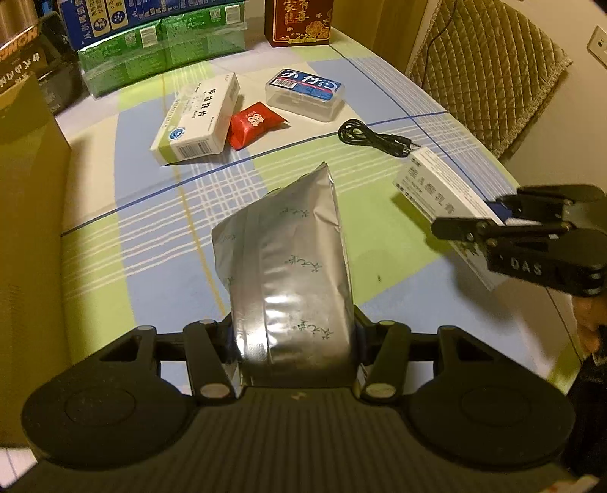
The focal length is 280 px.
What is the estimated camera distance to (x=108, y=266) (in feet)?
0.673

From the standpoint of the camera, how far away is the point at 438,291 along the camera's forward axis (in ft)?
0.707

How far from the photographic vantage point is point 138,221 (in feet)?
0.752

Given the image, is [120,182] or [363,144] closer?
[120,182]

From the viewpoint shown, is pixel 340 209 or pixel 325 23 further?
pixel 325 23

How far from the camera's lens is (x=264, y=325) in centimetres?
10.2

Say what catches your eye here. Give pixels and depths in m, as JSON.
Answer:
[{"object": "silver foil pouch", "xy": [288, 262], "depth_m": 0.114}, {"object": "table", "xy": [95, 273], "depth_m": 0.200}]

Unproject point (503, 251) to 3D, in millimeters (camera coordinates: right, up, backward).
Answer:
(122, -7, -136)

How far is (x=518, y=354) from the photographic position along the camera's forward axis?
0.185 metres

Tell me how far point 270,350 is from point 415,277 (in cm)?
16.3

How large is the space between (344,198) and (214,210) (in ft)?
0.385

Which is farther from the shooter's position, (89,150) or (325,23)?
(325,23)

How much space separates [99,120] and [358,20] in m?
0.718

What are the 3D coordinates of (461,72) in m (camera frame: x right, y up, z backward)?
(0.473, 0.491, -0.615)

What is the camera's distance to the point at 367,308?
206 millimetres

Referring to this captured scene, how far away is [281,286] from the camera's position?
0.109 m

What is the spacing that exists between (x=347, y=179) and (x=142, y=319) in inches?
8.71

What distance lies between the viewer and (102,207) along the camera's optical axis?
0.232 m
